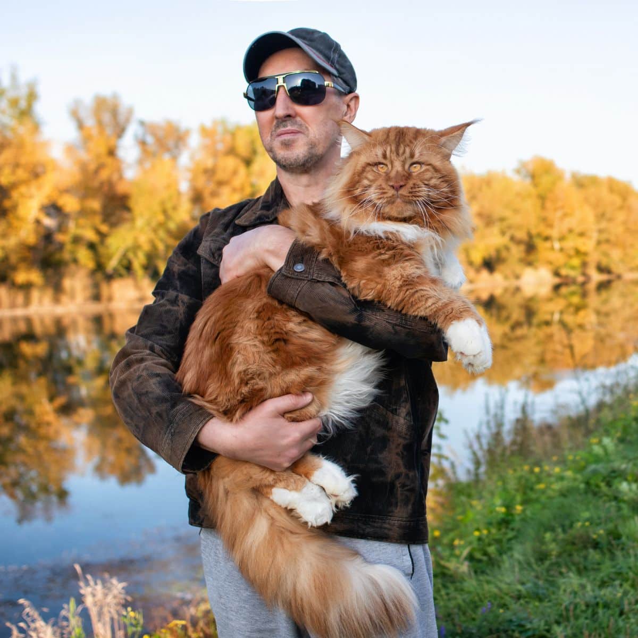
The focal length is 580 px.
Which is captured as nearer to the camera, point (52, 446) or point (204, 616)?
point (204, 616)

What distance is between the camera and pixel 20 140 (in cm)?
2556

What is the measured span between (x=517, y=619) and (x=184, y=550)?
367 centimetres

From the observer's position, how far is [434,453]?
22.2 feet

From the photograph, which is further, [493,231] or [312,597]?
[493,231]

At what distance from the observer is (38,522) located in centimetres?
683

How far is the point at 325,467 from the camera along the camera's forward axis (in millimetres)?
1974

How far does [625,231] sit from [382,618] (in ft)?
140

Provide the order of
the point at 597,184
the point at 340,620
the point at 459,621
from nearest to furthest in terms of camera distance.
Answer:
the point at 340,620
the point at 459,621
the point at 597,184

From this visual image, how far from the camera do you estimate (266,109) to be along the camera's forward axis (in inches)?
101

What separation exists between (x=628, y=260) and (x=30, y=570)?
3986 cm

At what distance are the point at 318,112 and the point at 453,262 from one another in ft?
2.87

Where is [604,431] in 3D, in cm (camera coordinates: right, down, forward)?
(351, 139, 715)

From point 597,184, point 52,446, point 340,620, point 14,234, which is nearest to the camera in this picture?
point 340,620

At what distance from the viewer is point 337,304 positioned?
191 centimetres

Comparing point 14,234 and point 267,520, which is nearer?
point 267,520

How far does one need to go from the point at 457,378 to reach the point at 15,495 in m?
7.51

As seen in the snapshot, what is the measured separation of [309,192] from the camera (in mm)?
2635

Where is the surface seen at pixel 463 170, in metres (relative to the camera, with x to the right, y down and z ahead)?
(0.71, -0.72, 2.85)

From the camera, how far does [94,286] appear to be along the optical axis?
25594 millimetres

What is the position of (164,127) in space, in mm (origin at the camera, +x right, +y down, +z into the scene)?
(-9299, -11500, 34906)

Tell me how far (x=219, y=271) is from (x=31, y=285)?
983 inches

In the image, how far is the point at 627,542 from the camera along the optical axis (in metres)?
3.95
